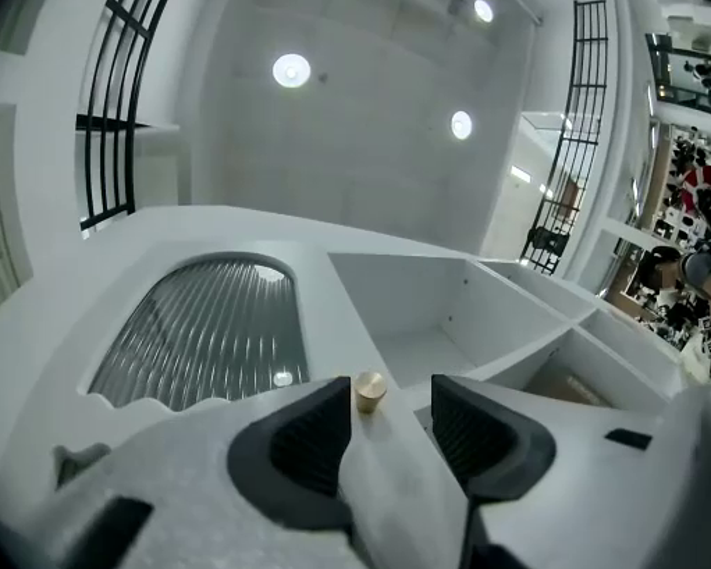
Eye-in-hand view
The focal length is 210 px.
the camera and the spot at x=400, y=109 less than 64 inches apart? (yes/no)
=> no
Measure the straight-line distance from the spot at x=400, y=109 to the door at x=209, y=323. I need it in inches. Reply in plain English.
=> Going straight from the spot at x=400, y=109 to the door at x=209, y=323 covers 201.0 inches.
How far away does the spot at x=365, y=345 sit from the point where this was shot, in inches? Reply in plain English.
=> The spot at x=365, y=345 has a depth from the camera of 7.3 inches.
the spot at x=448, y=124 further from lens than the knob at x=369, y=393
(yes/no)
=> yes
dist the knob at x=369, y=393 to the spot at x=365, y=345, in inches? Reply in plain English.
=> The estimated distance from the spot at x=365, y=345 to the knob at x=369, y=393 is 3.0 inches.
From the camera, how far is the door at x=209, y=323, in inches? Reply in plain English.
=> In this image, the depth of the door at x=209, y=323 is roughly 7.3 inches.
